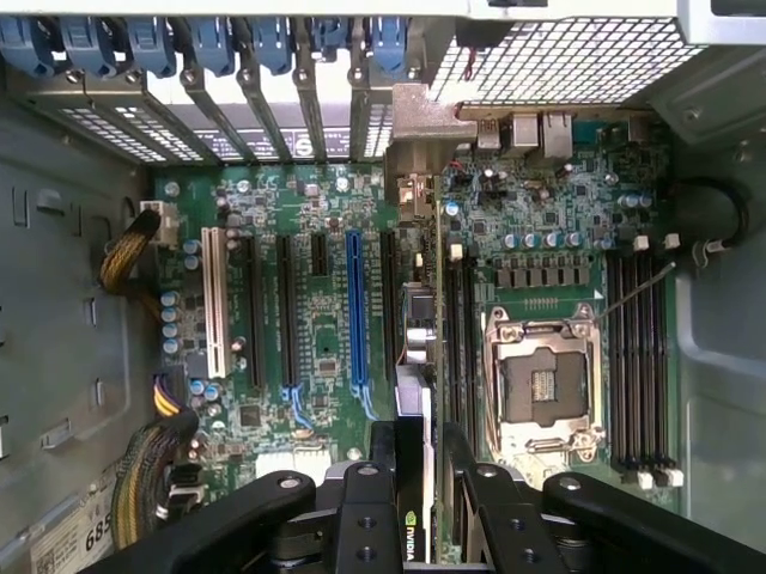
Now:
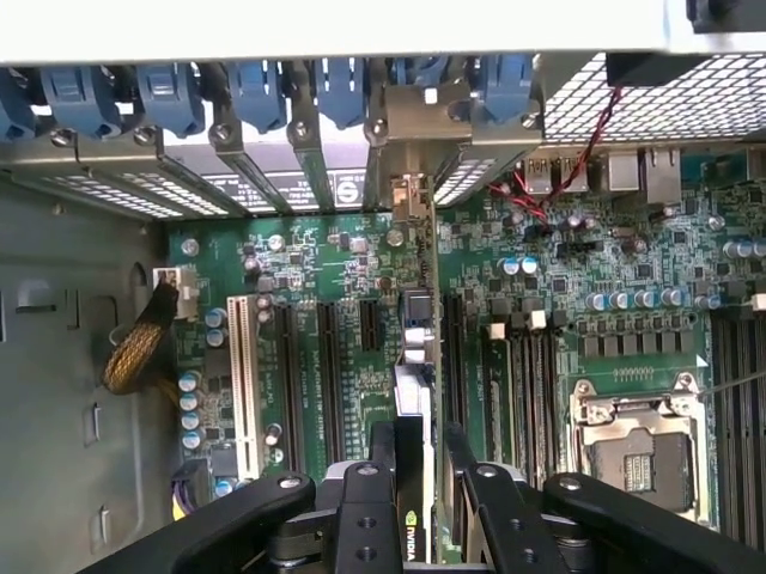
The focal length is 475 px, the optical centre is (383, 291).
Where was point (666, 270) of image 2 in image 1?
[569, 218]
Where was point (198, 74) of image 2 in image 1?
[171, 33]
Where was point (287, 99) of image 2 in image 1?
[236, 53]
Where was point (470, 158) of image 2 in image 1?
[375, 102]
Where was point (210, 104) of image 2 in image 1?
[180, 55]
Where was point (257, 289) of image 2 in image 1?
[227, 225]
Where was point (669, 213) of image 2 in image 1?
[569, 168]
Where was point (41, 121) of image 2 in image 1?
[59, 64]
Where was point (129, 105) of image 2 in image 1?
[123, 54]
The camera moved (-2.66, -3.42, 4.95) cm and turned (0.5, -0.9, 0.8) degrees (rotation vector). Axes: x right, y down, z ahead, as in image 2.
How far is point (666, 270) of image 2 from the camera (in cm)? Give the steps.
In image 1: (569, 218)
Lens distortion: small
Corrected for the turn = (569, 218) rotated by (-0.5, 0.9, -0.8) degrees = (576, 219)
Disparity in x = 576 − 666 = -90 px
Pixels from centre = 576 − 383 = 193 px
Depth = (focal length × move right − pixels from centre × move ahead) / disparity = (475 × (-2.66) − 193 × 4.95) / (-90) = (-1263.5 − 955.35) / (-90) = -2218.85 / (-90) = 24.7 cm
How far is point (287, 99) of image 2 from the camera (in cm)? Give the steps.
In image 1: (236, 53)
Lens distortion: small
Corrected for the turn = (236, 53) rotated by (-0.5, 0.9, -0.8) degrees = (242, 61)
Disparity in x = 242 − 287 = -45 px
Pixels from centre = 242 − 383 = -141 px
Depth = (focal length × move right − pixels from centre × move ahead) / disparity = (475 × (-2.66) − (-141) × 4.95) / (-45) = (-1263.5 − (-697.95)) / (-45) = -565.55 / (-45) = 12.6 cm
